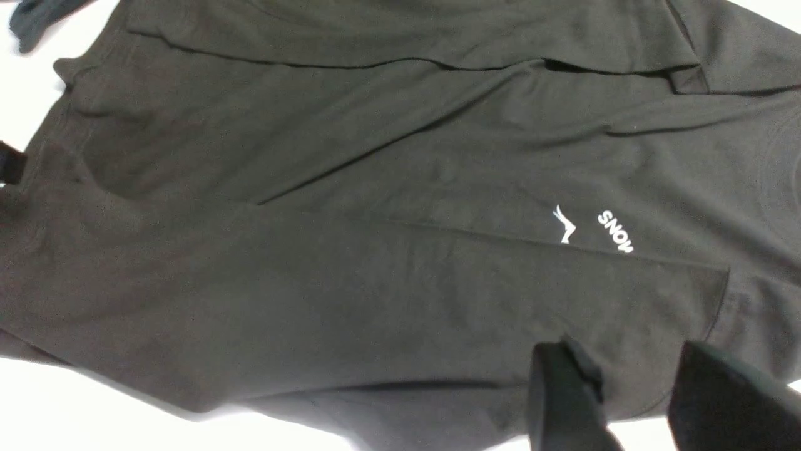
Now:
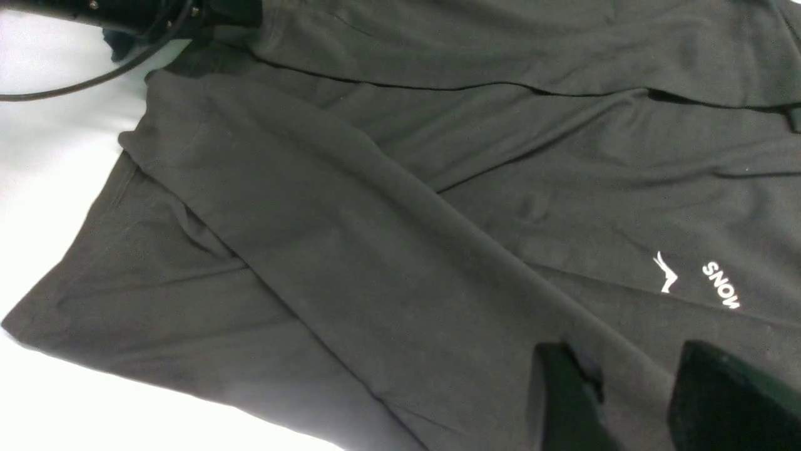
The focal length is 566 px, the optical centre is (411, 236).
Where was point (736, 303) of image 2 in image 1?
[630, 247]
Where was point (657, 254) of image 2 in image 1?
[556, 208]
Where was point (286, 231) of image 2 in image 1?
[201, 207]
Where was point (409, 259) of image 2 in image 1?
[325, 227]
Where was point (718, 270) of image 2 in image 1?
[612, 219]
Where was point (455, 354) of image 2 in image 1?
[371, 313]
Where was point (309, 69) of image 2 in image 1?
[222, 53]
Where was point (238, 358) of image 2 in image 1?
[154, 333]
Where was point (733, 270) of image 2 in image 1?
[626, 217]
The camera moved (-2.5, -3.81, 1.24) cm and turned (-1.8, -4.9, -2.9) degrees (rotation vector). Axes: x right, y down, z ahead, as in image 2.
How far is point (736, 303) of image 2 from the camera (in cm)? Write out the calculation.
In image 1: (630, 247)
Lens distortion: small
Without the rotation = (630, 247) rotated by (1.8, 4.9, 2.9) degrees = (687, 242)
Disparity in y = 242 - 303 = -61 px
Pixels from centre = 242 - 236 = 6 px
Depth = (focal length * move down - pixels from centre * move ahead) / disparity = (566 * (-3.81) - 6 * 1.24) / (-61) = (-2156.46 - 7.44) / (-61) = -2163.9 / (-61) = 35.5 cm
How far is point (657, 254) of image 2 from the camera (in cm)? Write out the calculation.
In image 1: (556, 208)
Lens distortion: small
Without the rotation = (556, 208) rotated by (1.8, 4.9, 2.9) degrees = (611, 198)
Disparity in y = 198 - 254 = -56 px
Pixels from centre = 198 - 236 = -38 px
Depth = (focal length * move down - pixels from centre * move ahead) / disparity = (566 * (-3.81) - (-38) * 1.24) / (-56) = (-2156.46 - (-47.12)) / (-56) = -2109.34 / (-56) = 37.7 cm
